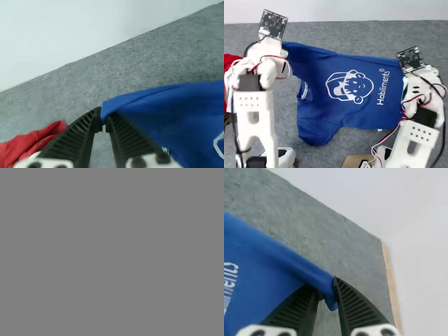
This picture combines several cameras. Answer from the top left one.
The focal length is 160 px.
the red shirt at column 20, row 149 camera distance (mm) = 262
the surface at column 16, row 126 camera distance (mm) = 421
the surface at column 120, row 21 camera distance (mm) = 408
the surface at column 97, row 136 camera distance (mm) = 339
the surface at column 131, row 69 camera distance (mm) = 403
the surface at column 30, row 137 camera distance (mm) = 279
